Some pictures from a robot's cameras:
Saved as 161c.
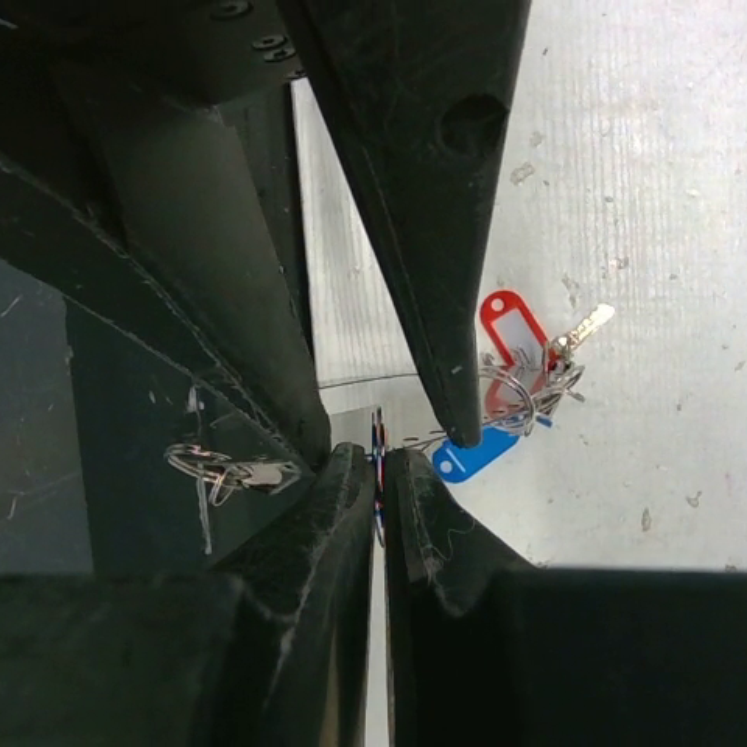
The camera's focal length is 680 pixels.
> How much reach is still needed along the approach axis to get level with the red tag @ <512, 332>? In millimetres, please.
141 mm
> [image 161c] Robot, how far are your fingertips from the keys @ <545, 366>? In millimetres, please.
191 mm
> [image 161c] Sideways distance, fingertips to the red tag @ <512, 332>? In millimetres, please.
61 mm to the right
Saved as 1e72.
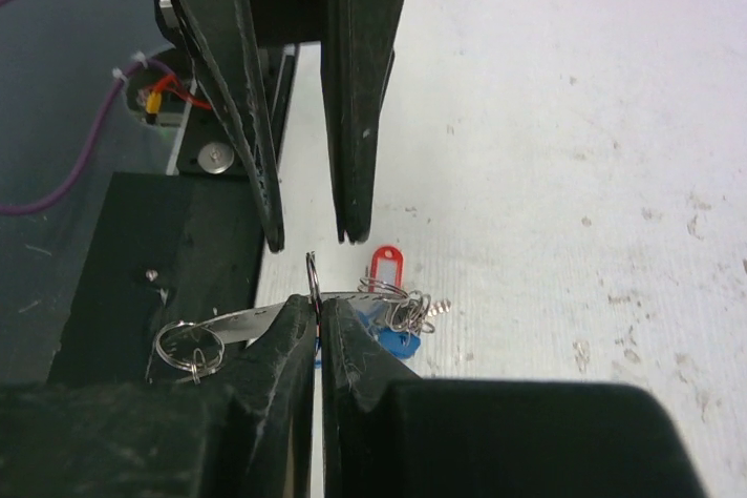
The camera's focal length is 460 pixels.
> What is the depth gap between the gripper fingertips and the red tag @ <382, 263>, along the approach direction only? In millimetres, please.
127 mm
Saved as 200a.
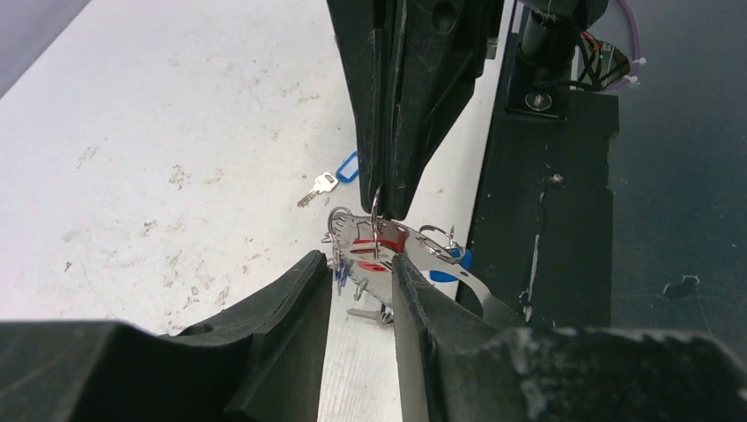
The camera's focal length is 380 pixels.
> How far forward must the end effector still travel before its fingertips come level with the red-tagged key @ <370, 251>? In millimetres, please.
17 mm
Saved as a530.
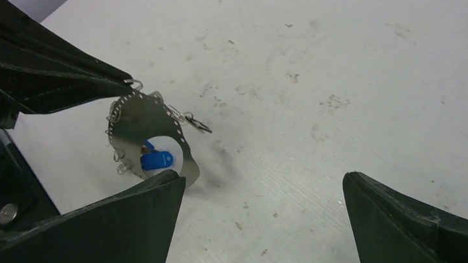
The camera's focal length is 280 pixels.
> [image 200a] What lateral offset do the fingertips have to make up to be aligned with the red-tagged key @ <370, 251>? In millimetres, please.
5 mm to the right
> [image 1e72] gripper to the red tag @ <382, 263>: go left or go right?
right
